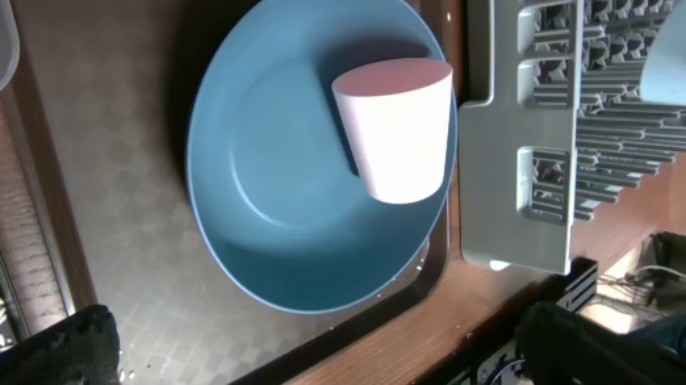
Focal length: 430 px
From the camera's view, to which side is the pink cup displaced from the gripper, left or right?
right
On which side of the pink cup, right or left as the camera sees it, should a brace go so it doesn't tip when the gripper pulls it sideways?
left
